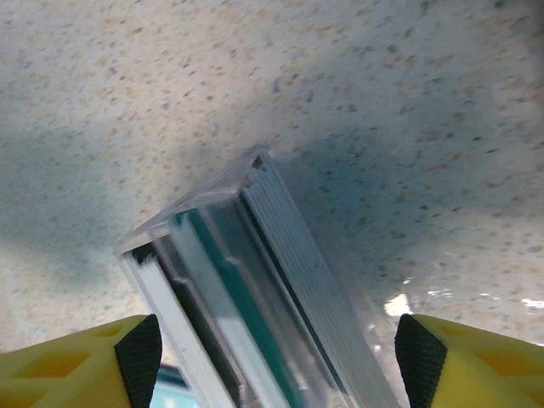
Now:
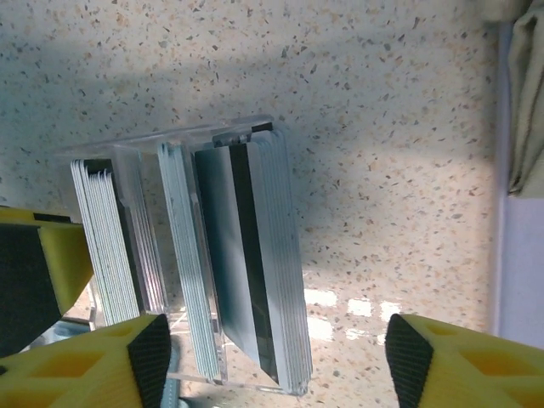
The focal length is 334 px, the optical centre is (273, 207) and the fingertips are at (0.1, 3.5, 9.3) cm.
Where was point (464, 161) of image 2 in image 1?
[531, 174]
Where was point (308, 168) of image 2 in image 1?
[326, 209]
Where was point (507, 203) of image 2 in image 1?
out of view
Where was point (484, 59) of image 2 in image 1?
[535, 29]
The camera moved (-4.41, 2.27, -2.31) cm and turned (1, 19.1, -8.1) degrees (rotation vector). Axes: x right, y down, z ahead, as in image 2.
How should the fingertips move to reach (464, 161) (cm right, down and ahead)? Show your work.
In image 1: (531, 174)
Lens distortion: small
Corrected for the turn = (531, 174) rotated by (-1, -19.1, 8.1) degrees = (387, 208)
Parallax in x = 387 − 464 = -77 px
Pixels from centre = 387 − 273 = 114 px
Depth = (focal length × move right − pixels from centre × move ahead) / parallax = (334 × (-4.41) − 114 × (-2.31)) / (-77) = (-1472.94 − (-263.34)) / (-77) = -1209.6 / (-77) = 15.7 cm
Right of the camera = (x − centre x) × depth / focal length = (464 − 273) × 15.7 / 334 = 9.0 cm
Down from the camera = (y − centre y) × depth / focal length = (161 − 207) × 15.7 / 334 = -2.2 cm
Offset = (right, down, depth) − fingertips = (9.0, -2.2, 15.7) − (0.1, 3.5, 9.3) = (8.9, -5.7, 6.4) cm
Between the fingers? no
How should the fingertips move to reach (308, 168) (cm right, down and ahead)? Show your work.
In image 1: (326, 209)
Lens distortion: small
Corrected for the turn = (326, 209) rotated by (-1, -19.1, 8.1) degrees = (213, 214)
Parallax in x = 213 − 308 = -95 px
Pixels from centre = 213 − 273 = -60 px
Depth = (focal length × move right − pixels from centre × move ahead) / parallax = (334 × (-4.41) − (-60) × (-2.31)) / (-95) = (-1472.94 − 138.6) / (-95) = -1611.54 / (-95) = 17.0 cm
Right of the camera = (x − centre x) × depth / focal length = (308 − 273) × 17.0 / 334 = 1.8 cm
Down from the camera = (y − centre y) × depth / focal length = (168 − 207) × 17.0 / 334 = -2.0 cm
Offset = (right, down, depth) − fingertips = (1.8, -2.0, 17.0) − (0.1, 3.5, 9.3) = (1.7, -5.5, 7.7) cm
Between the fingers? no
